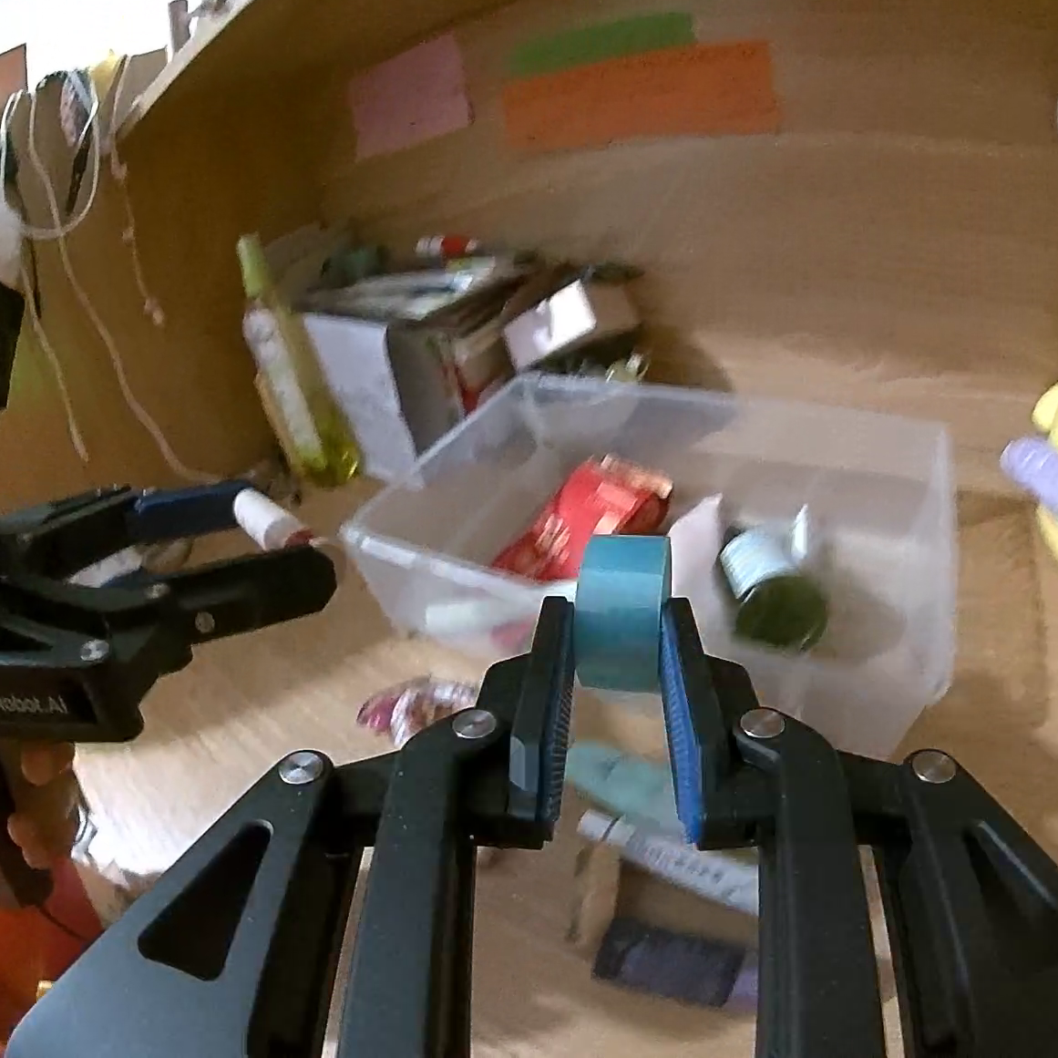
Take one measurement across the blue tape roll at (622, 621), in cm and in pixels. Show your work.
Real size: about 3.6 cm
Edge pixels: (616, 691), (626, 536)
Apparent size = sqrt((626 - 616)^2 + (691 - 536)^2) = 155 px
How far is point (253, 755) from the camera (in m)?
0.226
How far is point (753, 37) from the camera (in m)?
0.262
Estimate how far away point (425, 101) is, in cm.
38.1
